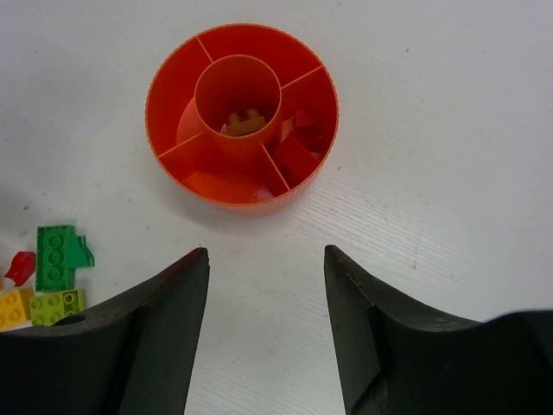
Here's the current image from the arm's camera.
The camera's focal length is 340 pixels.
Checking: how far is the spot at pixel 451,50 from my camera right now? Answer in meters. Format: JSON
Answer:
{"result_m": 0.367}
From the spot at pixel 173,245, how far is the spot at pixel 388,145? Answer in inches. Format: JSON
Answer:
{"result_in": 9.5}
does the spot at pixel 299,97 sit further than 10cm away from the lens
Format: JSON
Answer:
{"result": true}
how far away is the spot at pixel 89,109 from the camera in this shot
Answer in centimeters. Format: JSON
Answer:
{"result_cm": 36.2}
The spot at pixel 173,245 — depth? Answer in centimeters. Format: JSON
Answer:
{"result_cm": 34.1}
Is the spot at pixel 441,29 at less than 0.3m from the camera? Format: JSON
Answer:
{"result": false}
